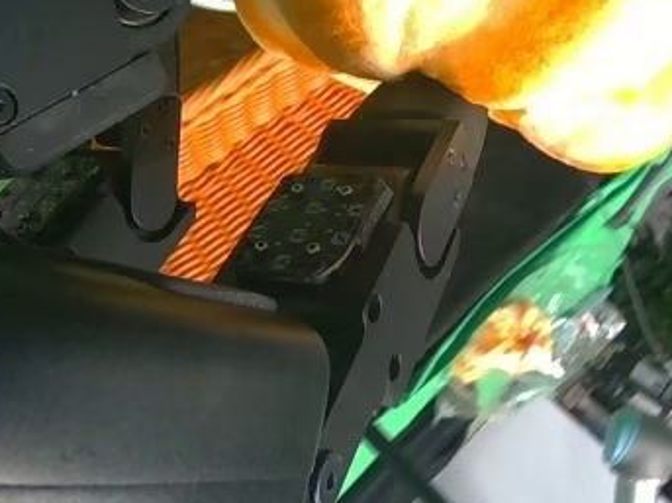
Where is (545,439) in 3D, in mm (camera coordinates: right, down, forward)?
(514, 457, 1923)

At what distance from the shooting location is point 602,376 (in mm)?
1159

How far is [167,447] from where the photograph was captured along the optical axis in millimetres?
63

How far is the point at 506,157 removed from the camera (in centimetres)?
104.8

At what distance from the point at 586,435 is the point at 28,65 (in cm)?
201.6

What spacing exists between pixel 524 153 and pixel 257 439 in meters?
1.03

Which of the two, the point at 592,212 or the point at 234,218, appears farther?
the point at 592,212

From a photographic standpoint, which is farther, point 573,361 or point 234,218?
point 573,361

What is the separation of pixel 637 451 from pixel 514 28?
4.854ft

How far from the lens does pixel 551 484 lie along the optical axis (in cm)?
187.8

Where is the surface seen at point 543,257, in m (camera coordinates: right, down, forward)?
(0.276, 0.006, 1.019)

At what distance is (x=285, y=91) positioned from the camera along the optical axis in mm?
501

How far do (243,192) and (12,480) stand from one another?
45.5 centimetres

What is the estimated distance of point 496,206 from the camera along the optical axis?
101.6 cm

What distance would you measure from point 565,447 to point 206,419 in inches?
78.26

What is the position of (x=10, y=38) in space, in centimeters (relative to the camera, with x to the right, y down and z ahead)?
(-3.0, -2.0, 6.8)

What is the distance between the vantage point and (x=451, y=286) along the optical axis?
38.20 inches

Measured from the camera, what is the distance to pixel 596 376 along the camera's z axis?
116.2 centimetres

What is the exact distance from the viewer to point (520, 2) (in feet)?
0.35

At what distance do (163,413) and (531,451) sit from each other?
6.473 ft
